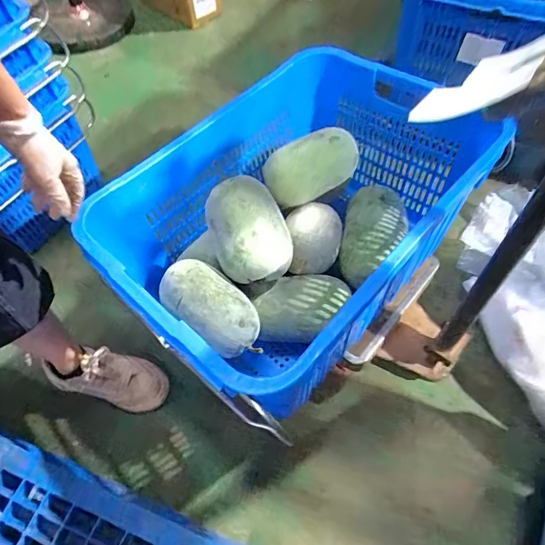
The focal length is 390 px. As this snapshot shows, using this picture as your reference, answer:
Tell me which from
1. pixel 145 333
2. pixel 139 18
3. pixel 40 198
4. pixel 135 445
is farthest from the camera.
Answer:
pixel 139 18

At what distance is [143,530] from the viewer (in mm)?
550

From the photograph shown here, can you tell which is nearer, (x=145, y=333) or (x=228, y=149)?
(x=228, y=149)

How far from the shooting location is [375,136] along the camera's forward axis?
77.4 cm

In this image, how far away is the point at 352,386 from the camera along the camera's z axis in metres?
0.781

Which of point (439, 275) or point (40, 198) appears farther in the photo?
point (439, 275)

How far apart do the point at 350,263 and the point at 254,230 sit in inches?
7.76

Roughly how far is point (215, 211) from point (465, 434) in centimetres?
61.3

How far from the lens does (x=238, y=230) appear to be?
60.3 centimetres

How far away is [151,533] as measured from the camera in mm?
548

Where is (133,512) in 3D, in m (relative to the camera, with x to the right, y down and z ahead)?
(-0.198, 0.343, 0.558)

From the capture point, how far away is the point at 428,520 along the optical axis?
0.660 m

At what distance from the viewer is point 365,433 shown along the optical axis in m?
0.727

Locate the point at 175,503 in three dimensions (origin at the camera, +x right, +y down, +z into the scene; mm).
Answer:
(-171, 408, 689)

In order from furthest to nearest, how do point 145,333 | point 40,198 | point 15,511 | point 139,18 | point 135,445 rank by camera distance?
1. point 139,18
2. point 145,333
3. point 135,445
4. point 15,511
5. point 40,198

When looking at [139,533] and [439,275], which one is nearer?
[139,533]

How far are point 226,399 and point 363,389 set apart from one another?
14.73 inches

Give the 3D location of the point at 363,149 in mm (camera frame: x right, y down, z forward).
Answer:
(187, -252, 803)

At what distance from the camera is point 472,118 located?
0.601 meters

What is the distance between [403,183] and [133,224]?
53.6 centimetres

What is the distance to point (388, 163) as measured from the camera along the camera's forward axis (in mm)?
803

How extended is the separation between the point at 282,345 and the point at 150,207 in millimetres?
337

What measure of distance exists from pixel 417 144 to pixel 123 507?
2.539ft
